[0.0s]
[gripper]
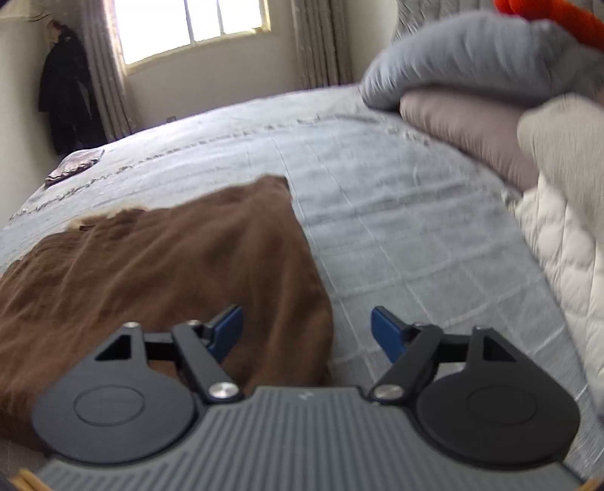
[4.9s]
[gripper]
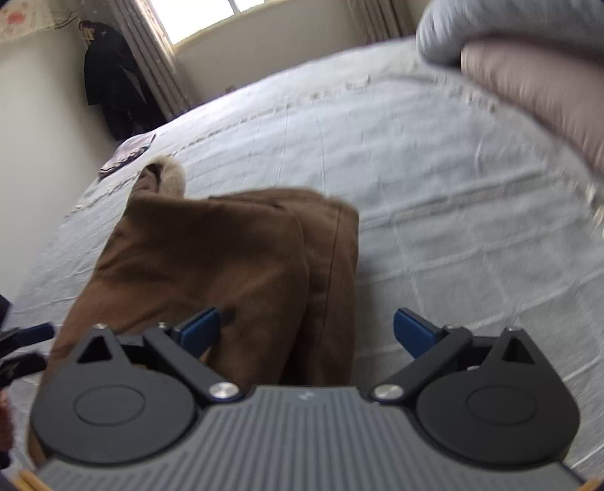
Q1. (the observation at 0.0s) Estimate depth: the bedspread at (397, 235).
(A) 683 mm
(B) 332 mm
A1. B

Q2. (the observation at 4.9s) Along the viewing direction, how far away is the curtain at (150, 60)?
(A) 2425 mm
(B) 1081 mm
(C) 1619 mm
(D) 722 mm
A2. C

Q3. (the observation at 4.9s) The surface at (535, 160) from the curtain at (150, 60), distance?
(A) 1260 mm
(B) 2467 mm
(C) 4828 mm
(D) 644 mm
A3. B

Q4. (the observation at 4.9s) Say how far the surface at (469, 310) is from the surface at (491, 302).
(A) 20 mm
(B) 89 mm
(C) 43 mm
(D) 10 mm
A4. A

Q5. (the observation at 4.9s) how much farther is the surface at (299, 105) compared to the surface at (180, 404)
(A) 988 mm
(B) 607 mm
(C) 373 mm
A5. B

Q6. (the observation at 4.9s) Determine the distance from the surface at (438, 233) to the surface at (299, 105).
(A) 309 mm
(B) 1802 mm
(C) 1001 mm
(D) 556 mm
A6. D

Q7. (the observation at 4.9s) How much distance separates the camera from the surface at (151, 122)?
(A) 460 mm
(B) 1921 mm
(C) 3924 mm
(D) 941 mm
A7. B

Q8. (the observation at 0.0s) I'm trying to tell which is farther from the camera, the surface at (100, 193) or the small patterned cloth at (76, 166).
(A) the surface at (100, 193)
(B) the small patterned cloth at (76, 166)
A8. B

